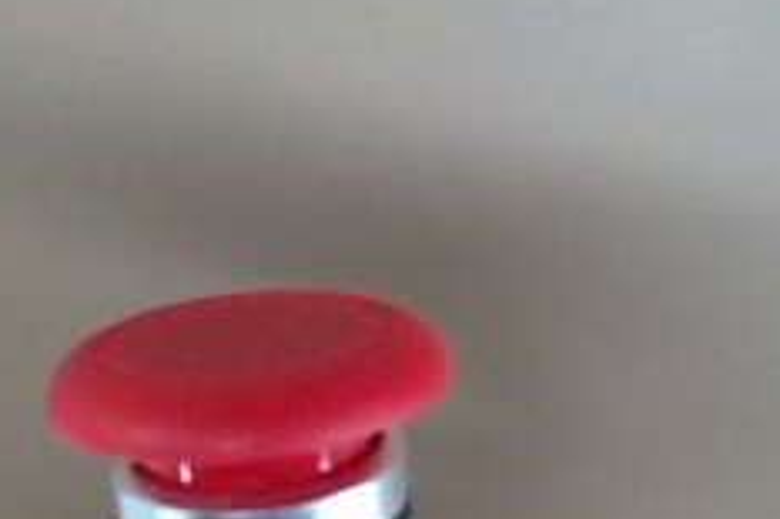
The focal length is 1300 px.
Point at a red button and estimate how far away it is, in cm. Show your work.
Position in the image: (252, 376)
Opposite edges: (48, 395), (440, 395)
Apparent size = 440 − 48 = 392 px
Real size ≈ 4.0 cm
Distance = focal length × real size / apparent size = 1300 × 4.0 / 392 = 13.3 cm
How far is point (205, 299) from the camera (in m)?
0.15
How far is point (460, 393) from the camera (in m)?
0.36
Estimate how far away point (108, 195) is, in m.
0.37
